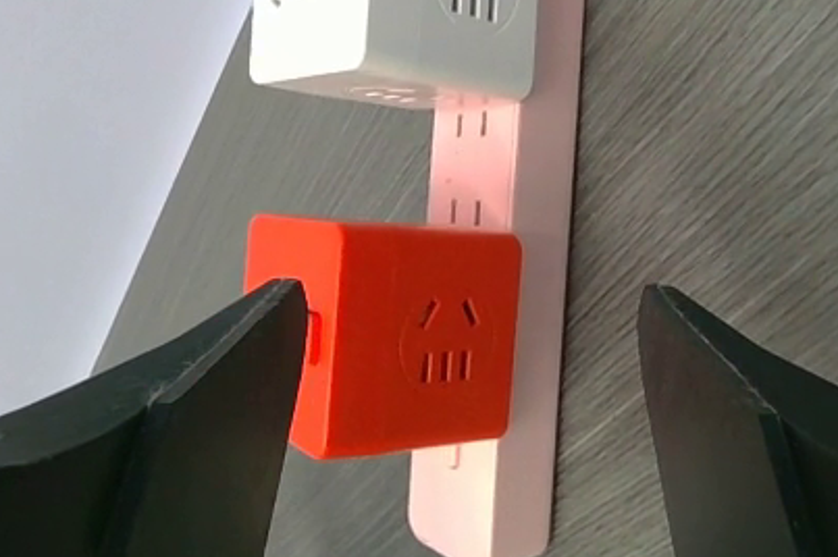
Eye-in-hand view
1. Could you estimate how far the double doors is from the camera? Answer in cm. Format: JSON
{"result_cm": null}
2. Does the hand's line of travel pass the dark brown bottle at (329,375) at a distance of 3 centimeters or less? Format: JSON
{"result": null}
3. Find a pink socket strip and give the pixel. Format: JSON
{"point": [495, 487]}
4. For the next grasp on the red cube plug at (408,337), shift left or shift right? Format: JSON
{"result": "left"}
